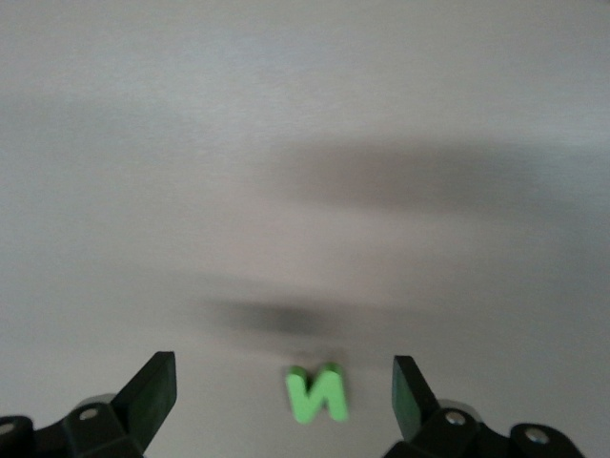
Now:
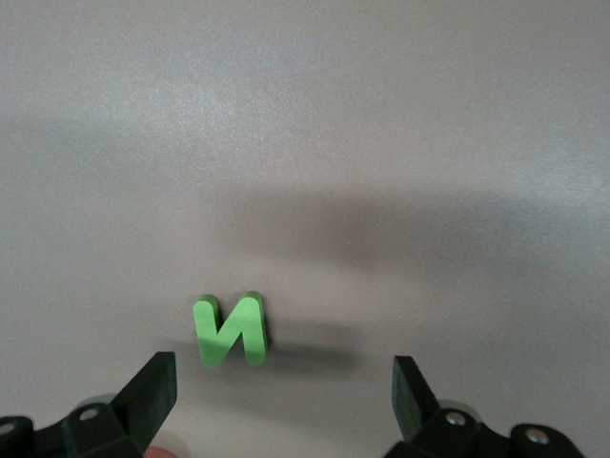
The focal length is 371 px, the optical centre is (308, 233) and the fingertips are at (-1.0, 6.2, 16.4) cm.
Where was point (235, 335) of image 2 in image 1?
[322, 401]
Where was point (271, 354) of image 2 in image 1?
[349, 412]
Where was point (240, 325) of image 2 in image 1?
[325, 394]
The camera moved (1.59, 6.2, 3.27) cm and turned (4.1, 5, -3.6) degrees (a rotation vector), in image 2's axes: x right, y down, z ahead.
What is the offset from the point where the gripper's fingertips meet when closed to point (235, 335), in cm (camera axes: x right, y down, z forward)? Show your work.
Match in image 1: (322, 401)
Lens distortion: small
Corrected for the turn = (322, 401) rotated by (-4.1, -5, 3.6) degrees = (278, 434)
Disparity in y = 434 - 335 = 99 px
Pixels from centre = 434 - 233 = 201 px
Depth = (focal length × move down - pixels from centre × move ahead) / disparity = (371 × 6.2 - 201 × 3.27) / 99 = (2300.2 - 657.27) / 99 = 1642.93 / 99 = 16.6 cm
Right of the camera = (x - centre x) × depth / focal length = (235 - 308) × 16.6 / 371 = -3.3 cm
Down from the camera = (y - centre y) × depth / focal length = (335 - 233) × 16.6 / 371 = 4.6 cm
From the fingertips = (right, down, depth) - fingertips = (-3.3, 4.6, 16.6) - (-1.0, 6.2, 16.4) = (-2.3, -1.6, 0.2) cm
If I closed now, would that point be between the fingertips? maybe
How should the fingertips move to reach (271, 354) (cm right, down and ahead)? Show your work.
Match in image 1: (349, 412)
Lens distortion: small
Corrected for the turn = (349, 412) rotated by (-4.1, -5, 3.6) degrees = (305, 446)
Disparity in y = 446 - 354 = 92 px
Pixels from centre = 446 - 233 = 213 px
Depth = (focal length × move down - pixels from centre × move ahead) / disparity = (371 × 6.2 - 213 × 3.27) / 92 = (2300.2 - 696.51) / 92 = 1603.69 / 92 = 17.4 cm
Right of the camera = (x - centre x) × depth / focal length = (271 - 308) × 17.4 / 371 = -1.7 cm
Down from the camera = (y - centre y) × depth / focal length = (354 - 233) × 17.4 / 371 = 5.7 cm
From the fingertips = (right, down, depth) - fingertips = (-1.7, 5.7, 17.4) - (-1.0, 6.2, 16.4) = (-0.7, -0.5, 1.0) cm
If I closed now, would that point be between the fingertips? maybe
